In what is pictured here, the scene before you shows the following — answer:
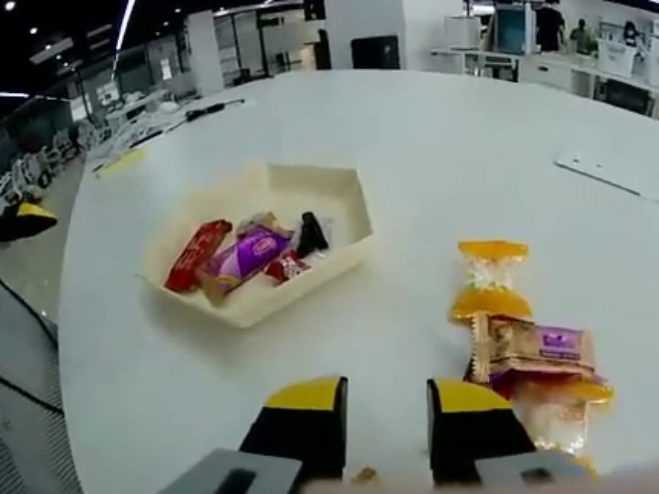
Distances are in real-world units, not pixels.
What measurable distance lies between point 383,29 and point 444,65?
67.5 centimetres

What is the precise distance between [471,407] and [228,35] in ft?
24.120

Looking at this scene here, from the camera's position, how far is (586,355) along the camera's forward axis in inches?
4.91

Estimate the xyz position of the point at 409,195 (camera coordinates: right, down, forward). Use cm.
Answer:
(8.0, -5.3, 32.0)

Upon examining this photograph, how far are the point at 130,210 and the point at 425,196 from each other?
427 mm

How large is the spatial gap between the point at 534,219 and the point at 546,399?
7.43 inches

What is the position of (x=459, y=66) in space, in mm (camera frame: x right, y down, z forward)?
(1140, -1684, 2471)

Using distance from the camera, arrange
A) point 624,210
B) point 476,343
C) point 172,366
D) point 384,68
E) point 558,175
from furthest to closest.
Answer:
point 384,68 > point 558,175 > point 624,210 > point 172,366 > point 476,343

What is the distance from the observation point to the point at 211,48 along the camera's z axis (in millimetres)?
5477

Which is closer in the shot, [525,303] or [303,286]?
[525,303]

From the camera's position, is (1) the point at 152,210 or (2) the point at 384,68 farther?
(2) the point at 384,68

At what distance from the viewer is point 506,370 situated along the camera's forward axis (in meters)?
0.126

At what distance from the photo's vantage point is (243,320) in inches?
7.74

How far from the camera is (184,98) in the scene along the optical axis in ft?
18.237

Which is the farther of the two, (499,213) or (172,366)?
(499,213)

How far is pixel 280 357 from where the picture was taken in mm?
193

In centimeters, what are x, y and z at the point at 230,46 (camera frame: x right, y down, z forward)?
(-227.1, -409.1, 560.5)

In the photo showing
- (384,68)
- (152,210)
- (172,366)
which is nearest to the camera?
(172,366)

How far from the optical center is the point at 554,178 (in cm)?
30.4

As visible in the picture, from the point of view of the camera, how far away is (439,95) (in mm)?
678

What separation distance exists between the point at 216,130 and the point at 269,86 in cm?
64.2

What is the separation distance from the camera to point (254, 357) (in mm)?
196

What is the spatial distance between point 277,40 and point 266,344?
22.166ft
